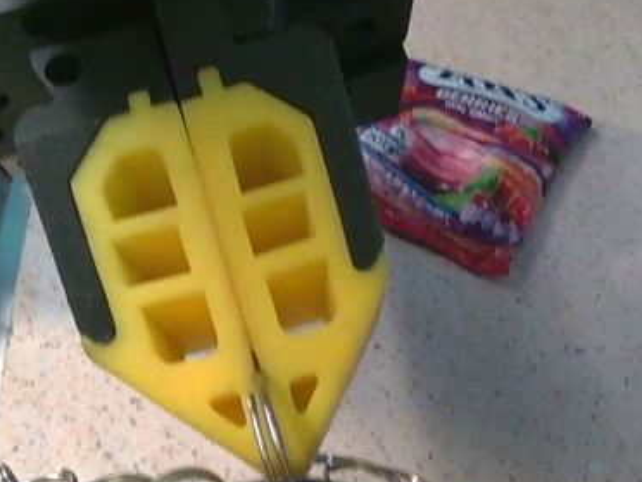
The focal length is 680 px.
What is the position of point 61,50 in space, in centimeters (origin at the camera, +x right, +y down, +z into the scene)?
(-4.4, -3.2, 11.5)

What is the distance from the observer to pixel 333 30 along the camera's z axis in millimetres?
140

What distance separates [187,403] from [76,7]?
0.07 metres

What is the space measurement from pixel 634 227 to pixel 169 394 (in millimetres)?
376

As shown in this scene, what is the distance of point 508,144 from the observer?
1.350ft

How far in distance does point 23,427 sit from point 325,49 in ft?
0.88

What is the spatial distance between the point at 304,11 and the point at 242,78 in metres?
0.03

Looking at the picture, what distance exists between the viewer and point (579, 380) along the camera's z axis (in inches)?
13.41

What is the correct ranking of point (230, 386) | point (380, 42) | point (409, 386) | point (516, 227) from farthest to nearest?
point (516, 227), point (409, 386), point (380, 42), point (230, 386)

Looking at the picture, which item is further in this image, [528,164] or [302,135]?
[528,164]

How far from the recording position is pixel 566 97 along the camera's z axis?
49.8 cm

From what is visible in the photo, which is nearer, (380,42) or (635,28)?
(380,42)

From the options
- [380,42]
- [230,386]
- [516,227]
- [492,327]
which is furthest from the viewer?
[516,227]

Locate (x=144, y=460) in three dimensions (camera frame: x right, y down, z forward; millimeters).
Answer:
(-81, 100, 300)

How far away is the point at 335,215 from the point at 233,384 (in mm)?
32

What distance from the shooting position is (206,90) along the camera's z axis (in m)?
0.11

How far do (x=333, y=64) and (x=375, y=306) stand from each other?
0.131 ft

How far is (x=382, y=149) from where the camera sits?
1.338 feet

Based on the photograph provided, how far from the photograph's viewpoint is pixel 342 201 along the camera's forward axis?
11.1 centimetres

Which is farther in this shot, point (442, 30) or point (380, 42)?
point (442, 30)

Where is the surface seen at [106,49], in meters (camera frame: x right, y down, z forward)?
(-0.036, -0.032, 0.115)

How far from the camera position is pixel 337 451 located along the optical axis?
1.012 feet

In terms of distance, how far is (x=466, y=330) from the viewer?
1.176 feet
